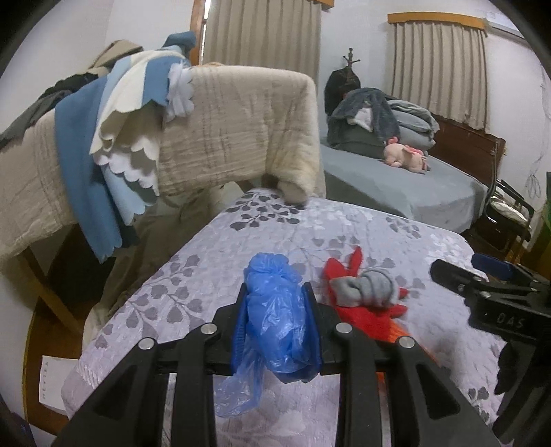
(1) Which has the larger depth value, the spot at pixel (287, 185) or the spot at pixel (450, 168)? Answer in a sentence.
Solution: Between the spot at pixel (287, 185) and the spot at pixel (450, 168), the greater distance from the camera belongs to the spot at pixel (450, 168).
(2) Which object lies further away from the lens, the spot at pixel (274, 131) or the spot at pixel (355, 132)? Answer in a sentence.
Solution: Out of the spot at pixel (274, 131) and the spot at pixel (355, 132), the one further from the camera is the spot at pixel (355, 132).
(3) closer one? the spot at pixel (262, 211) / the spot at pixel (162, 202)
Answer in a sentence.
Solution: Depth-wise, of the spot at pixel (262, 211) and the spot at pixel (162, 202), the nearer is the spot at pixel (262, 211).
(4) What's the distance to the spot at pixel (375, 305) from the camera position? Use centimeters. Answer in a sentence.
Solution: From the viewpoint of this photo, the spot at pixel (375, 305) is 19.3 centimetres away.
(5) Now find how far the spot at pixel (262, 211) is from the spot at pixel (274, 131). Use centimeters. Answer in a sentence.
Solution: The Euclidean distance from the spot at pixel (274, 131) to the spot at pixel (262, 211) measures 20.1 centimetres.
